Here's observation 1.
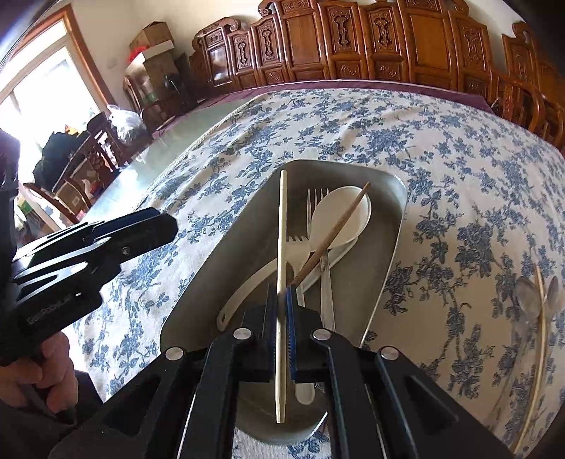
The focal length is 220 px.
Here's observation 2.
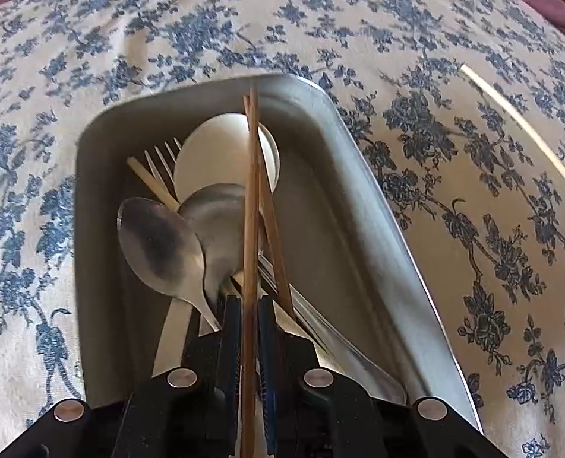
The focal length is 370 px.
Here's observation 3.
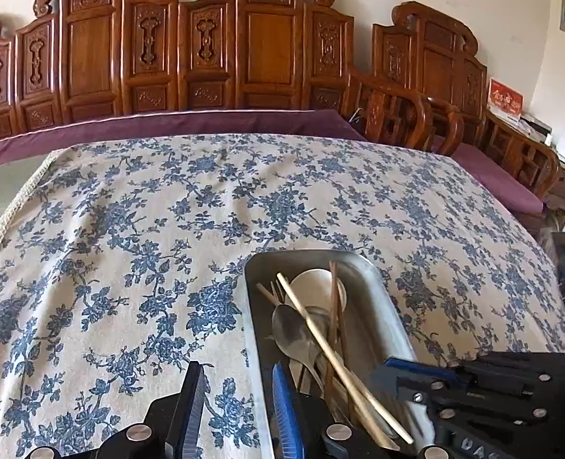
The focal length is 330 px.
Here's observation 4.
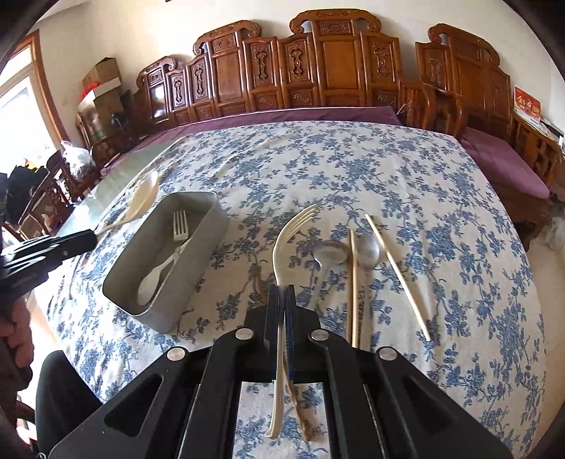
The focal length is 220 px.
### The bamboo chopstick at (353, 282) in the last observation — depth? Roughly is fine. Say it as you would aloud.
nine inches

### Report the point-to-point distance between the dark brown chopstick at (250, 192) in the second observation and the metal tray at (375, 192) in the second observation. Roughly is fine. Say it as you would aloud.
two inches

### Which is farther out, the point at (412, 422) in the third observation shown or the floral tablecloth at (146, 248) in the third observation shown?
the floral tablecloth at (146, 248) in the third observation shown

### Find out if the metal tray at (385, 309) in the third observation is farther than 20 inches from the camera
no

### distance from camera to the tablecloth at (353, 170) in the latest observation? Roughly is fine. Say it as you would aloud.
fifteen inches

